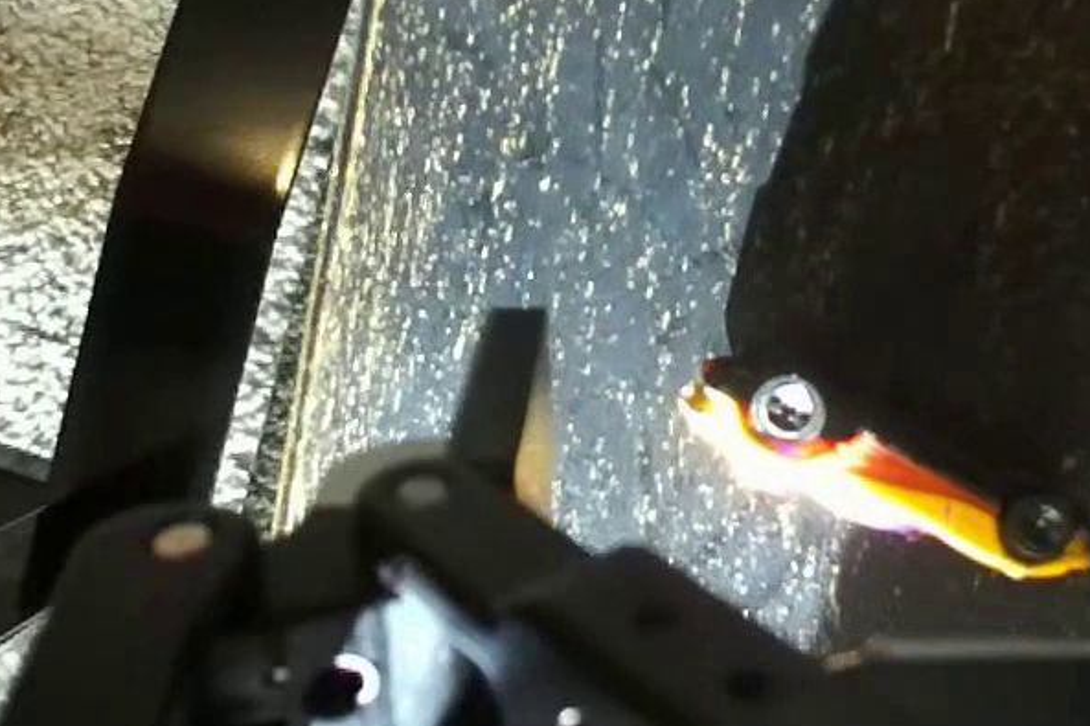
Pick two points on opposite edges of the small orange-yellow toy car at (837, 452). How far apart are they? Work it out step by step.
True span ≈ 7.9 cm
Endpoints: (680, 398), (1085, 539)
Span in the image = √((1085 - 680)² + (539 - 398)²) = 429 px
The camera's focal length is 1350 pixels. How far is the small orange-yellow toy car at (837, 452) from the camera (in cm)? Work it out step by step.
Distance = focal length × true span / span in the image = 1350 × 7.9 / 429 = 24.9 cm
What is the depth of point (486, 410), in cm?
13.2
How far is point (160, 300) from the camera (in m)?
0.546
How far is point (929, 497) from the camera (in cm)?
24.5
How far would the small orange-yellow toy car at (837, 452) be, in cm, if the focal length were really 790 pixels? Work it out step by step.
Distance = focal length × true span / span in the image = 790 × 7.9 / 429 = 14.5 cm
